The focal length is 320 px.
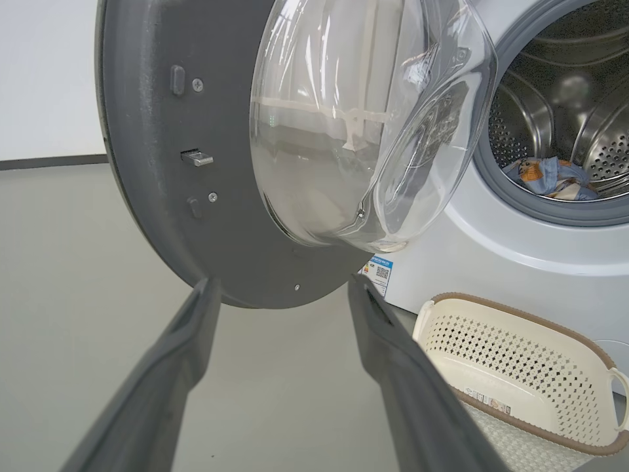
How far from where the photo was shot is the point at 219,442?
47.4 centimetres

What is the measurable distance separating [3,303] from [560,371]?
3.482ft

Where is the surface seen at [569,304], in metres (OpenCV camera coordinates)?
(0.416, 0.112, 0.543)

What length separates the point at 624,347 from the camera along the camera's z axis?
0.532 metres

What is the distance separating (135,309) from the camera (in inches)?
25.60

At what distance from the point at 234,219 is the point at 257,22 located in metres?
0.135

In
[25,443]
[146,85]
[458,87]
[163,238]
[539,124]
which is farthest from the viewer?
[539,124]

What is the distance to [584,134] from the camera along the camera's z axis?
70.3 cm

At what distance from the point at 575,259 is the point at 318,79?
0.527 meters

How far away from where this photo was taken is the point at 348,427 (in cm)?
51.3

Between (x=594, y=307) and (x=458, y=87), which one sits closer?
(x=458, y=87)

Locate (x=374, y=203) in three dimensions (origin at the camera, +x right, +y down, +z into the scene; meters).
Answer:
(0.048, -0.026, 0.266)

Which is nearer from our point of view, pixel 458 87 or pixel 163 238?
pixel 163 238

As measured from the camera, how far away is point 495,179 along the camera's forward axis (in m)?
0.526

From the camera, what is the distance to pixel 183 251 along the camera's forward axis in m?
0.219

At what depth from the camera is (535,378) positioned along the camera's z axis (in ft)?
1.928

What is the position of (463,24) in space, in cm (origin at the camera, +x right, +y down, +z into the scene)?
(13.1, -18.6, 28.1)

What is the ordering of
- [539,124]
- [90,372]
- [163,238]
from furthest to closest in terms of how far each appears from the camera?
[539,124] > [90,372] > [163,238]

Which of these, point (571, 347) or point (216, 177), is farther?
point (571, 347)

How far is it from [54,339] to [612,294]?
950 mm

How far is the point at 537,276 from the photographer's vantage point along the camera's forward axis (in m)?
0.547

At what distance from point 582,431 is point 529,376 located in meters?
0.115

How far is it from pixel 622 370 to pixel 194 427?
27.84 inches
